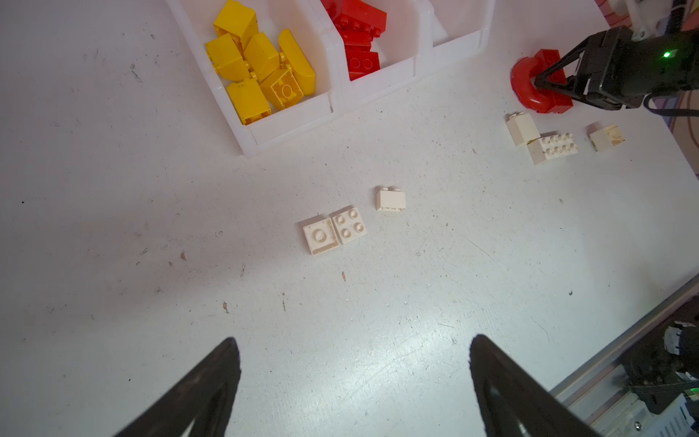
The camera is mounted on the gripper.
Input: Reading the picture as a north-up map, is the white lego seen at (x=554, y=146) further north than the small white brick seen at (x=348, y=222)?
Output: Yes
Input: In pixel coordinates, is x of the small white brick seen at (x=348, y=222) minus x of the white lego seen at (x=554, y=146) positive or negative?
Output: Negative
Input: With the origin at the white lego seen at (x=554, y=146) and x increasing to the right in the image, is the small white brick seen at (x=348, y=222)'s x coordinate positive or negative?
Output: Negative
